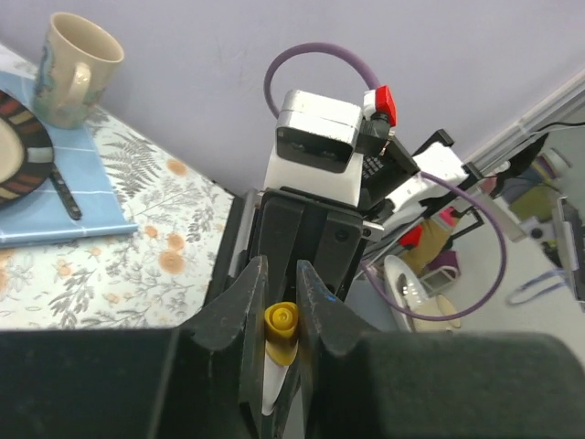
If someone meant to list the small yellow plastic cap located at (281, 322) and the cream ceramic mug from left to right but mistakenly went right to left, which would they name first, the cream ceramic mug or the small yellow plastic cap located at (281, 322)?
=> The small yellow plastic cap.
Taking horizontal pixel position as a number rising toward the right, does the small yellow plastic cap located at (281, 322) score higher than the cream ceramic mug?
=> Yes.
